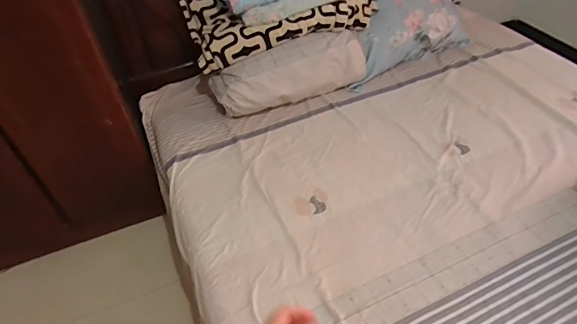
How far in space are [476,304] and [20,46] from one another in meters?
1.461

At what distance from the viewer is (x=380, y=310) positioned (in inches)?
40.41

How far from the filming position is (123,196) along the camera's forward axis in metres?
1.649

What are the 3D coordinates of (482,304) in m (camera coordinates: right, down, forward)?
(0.506, 0.372, 1.026)

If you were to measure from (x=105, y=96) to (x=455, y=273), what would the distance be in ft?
3.924

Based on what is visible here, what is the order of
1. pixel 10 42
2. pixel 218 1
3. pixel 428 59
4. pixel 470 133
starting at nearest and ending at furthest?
pixel 10 42 < pixel 470 133 < pixel 218 1 < pixel 428 59

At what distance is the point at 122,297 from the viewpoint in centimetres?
167.4

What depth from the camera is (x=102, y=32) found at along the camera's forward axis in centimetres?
153.9

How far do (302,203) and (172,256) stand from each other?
0.726m

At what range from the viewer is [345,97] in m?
1.626

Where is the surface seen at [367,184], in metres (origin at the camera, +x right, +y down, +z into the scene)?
(0.263, 0.075, 1.319)

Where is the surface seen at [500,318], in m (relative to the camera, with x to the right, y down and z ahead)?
(0.536, 0.396, 0.996)

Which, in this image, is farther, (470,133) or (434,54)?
(434,54)

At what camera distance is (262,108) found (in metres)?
1.592

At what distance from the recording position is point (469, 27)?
191.7 cm

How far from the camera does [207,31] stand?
156.1 centimetres

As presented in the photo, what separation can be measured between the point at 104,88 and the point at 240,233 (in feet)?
2.107

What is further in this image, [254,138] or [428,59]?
[428,59]

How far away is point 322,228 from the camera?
120.9 centimetres

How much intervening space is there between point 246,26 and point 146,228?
3.138 feet

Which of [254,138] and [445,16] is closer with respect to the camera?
[254,138]

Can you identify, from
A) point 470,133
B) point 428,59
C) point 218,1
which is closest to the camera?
point 470,133

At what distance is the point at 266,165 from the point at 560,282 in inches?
36.58
